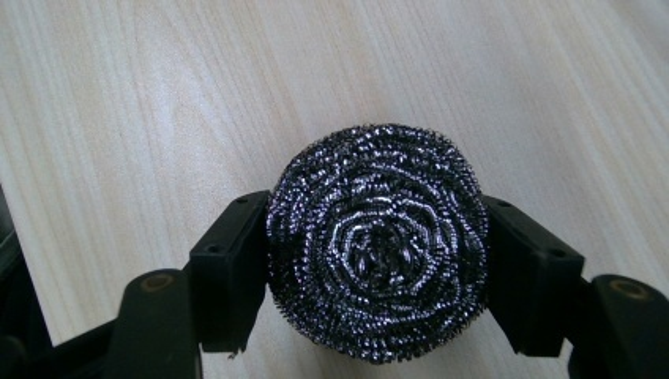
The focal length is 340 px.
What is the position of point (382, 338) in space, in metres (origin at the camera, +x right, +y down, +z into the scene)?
(0.009, 0.029, 0.066)

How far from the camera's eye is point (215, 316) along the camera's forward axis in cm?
6.4

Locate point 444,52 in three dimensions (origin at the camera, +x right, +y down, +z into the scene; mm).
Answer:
(38, -47, 118)

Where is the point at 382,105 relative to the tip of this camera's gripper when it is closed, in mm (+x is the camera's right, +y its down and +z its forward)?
(8, -35, 5)

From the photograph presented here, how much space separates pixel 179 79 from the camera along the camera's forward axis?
12.0cm

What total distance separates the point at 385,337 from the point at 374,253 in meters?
0.02

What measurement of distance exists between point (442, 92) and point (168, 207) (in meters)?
0.10

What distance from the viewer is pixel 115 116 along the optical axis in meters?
0.12

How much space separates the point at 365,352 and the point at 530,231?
1.65 inches

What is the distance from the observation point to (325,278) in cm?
6.7

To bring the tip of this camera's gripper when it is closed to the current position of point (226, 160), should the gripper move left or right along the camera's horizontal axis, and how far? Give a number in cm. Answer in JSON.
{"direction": "left", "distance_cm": 4.6}

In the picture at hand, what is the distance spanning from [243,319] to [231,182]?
0.194ft

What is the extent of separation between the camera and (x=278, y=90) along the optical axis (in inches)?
4.68

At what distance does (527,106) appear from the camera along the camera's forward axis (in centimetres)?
11.6

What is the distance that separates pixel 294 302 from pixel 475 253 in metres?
0.04

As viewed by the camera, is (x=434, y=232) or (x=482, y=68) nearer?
(x=434, y=232)

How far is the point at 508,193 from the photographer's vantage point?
0.377 ft

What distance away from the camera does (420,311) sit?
6.5 centimetres

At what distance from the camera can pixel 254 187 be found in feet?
0.39

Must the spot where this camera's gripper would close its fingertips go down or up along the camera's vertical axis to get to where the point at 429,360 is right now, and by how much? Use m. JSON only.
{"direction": "down", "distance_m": 0.050}

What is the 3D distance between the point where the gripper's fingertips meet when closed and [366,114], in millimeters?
33

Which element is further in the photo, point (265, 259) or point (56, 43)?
point (56, 43)

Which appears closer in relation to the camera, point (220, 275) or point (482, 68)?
point (220, 275)

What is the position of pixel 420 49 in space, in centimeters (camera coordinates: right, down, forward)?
(3.0, -4.8, 11.8)
